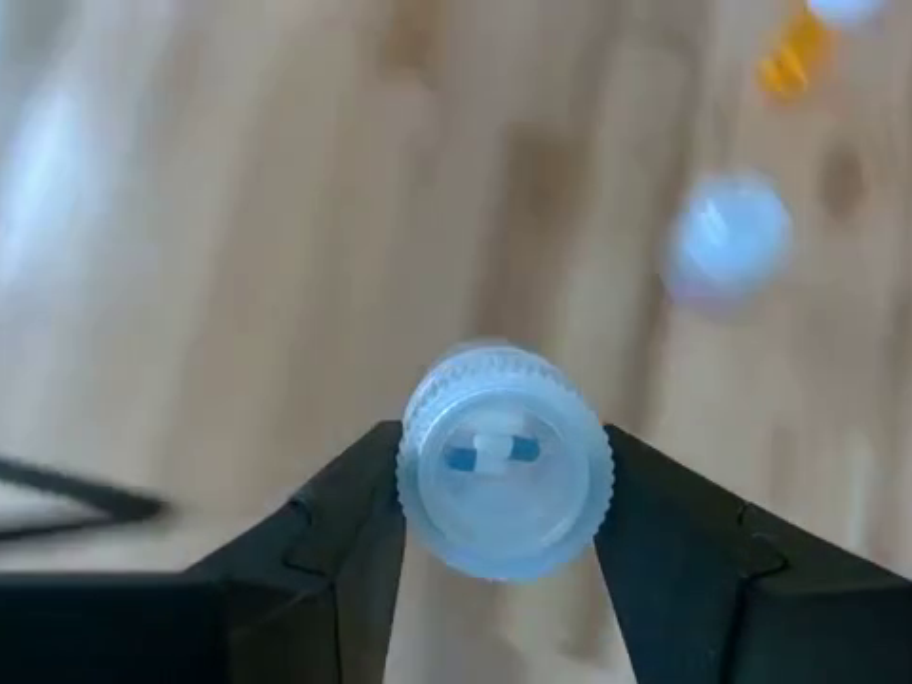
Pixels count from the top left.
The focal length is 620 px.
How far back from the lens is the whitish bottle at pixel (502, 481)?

8.8 centimetres

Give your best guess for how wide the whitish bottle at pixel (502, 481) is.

3.1 centimetres

